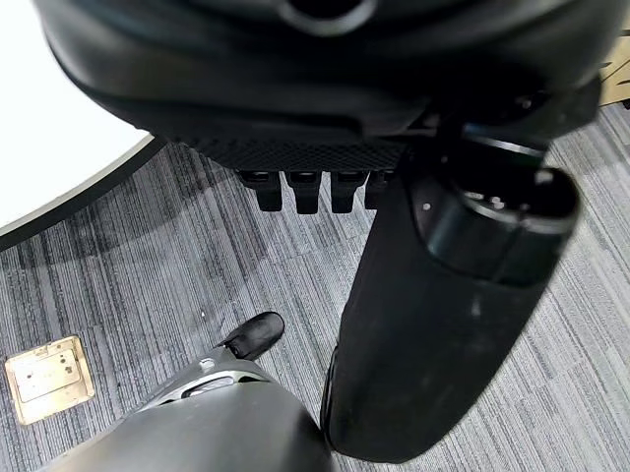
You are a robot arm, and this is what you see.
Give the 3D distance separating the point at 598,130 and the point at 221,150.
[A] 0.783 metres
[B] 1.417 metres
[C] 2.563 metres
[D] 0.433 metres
B
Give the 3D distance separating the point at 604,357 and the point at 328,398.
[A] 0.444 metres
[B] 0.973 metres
B
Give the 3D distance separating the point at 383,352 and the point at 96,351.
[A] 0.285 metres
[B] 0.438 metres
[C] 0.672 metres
C
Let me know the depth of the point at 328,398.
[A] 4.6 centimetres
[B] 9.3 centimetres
B
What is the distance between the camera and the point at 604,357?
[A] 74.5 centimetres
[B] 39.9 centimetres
A
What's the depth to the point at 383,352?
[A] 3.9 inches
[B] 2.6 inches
B
